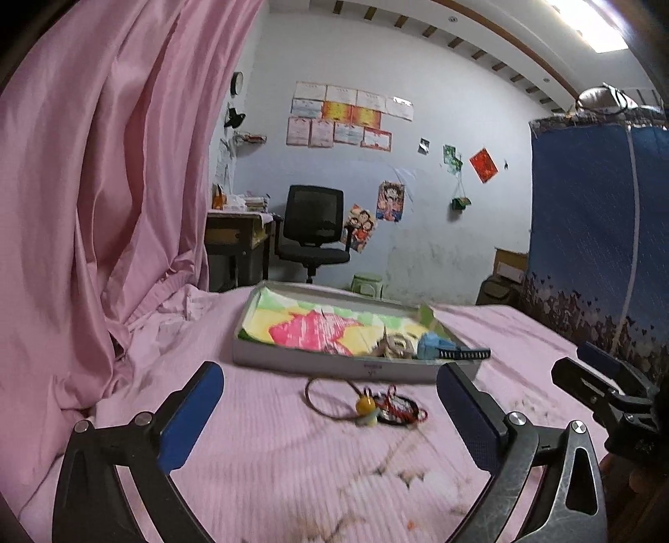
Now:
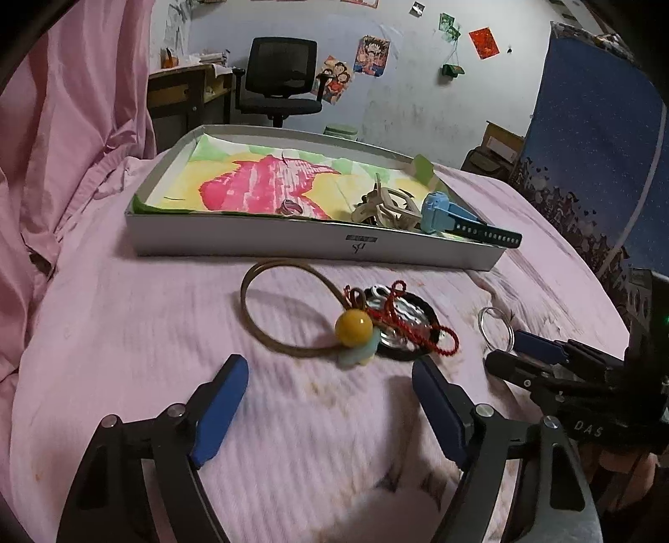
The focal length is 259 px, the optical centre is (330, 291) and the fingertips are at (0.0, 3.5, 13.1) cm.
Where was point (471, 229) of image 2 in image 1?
[451, 354]
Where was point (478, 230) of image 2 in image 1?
[455, 354]
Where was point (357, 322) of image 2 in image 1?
[366, 402]
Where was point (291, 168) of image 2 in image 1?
[329, 322]
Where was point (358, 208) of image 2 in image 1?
[374, 349]
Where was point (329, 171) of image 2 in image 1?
[355, 324]
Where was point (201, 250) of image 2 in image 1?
[278, 367]
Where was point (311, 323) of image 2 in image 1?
[342, 407]
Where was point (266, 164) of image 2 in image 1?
[311, 317]
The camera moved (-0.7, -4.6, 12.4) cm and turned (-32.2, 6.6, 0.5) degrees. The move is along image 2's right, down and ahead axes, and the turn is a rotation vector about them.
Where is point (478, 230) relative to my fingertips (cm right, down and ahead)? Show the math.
In image 1: (455, 354)
Lens distortion: too large to triangulate
Estimated depth ~ 21.5 cm
Right of the camera ~ 14.3 cm
Down from the camera ~ -5.9 cm
Offset = (right, down, depth) - fingertips = (14.3, -5.9, 21.5) - (0.0, 3.5, 13.1) = (14.3, -9.4, 8.4) cm
Between the fingers? no
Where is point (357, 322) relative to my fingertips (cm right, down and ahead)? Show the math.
In image 1: (366, 402)
Lens distortion: too large to triangulate
Estimated depth ~ 11.7 cm
Right of the camera = (x - centre x) * depth / focal length = (357 - 330) * 11.7 / 259 = 1.2 cm
Down from the camera = (y - centre y) * depth / focal length = (322 - 291) * 11.7 / 259 = 1.4 cm
Offset = (right, down, depth) - fingertips = (1.2, 1.4, 11.7) - (0.0, 3.5, 13.1) = (1.2, -2.1, -1.4) cm
Between the fingers? no
